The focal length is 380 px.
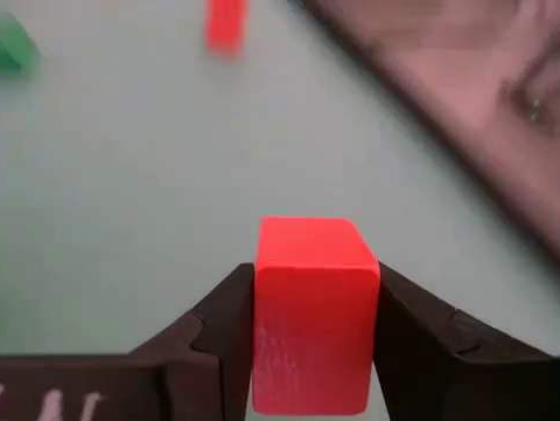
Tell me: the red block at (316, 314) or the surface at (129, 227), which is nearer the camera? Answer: red block at (316, 314)
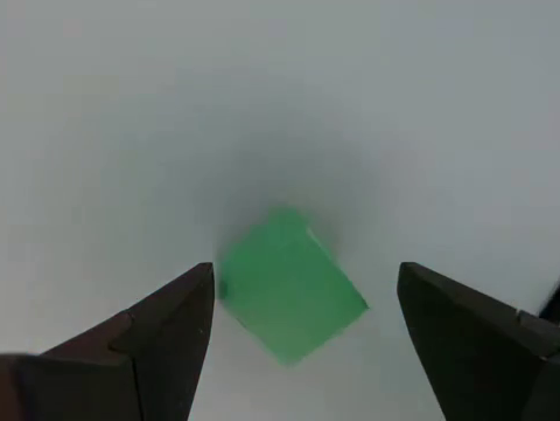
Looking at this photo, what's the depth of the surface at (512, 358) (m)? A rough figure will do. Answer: 0.06
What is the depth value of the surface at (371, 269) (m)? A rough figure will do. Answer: 0.13
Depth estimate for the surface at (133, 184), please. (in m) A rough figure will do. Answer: 0.11
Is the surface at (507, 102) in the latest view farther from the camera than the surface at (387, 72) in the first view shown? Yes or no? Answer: no
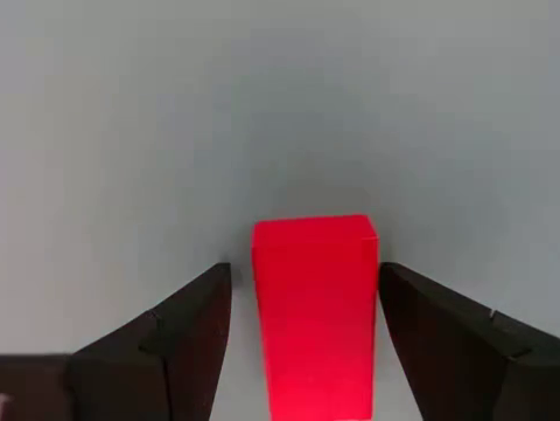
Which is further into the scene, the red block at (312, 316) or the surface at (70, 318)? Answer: surface at (70, 318)
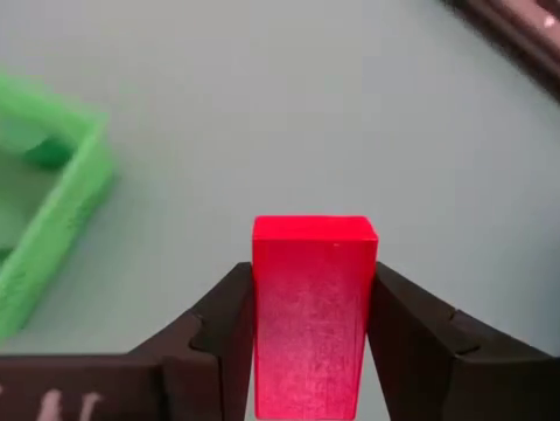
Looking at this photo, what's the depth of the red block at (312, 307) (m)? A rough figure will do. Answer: 0.09
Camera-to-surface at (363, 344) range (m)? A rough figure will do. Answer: 0.10
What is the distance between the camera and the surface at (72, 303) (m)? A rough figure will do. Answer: 0.24
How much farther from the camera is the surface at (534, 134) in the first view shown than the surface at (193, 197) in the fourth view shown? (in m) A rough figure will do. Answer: 1.67
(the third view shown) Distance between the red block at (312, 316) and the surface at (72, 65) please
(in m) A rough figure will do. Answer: 0.09
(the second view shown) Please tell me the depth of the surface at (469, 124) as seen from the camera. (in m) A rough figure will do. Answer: 0.13
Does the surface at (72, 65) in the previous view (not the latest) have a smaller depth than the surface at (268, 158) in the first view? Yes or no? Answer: yes
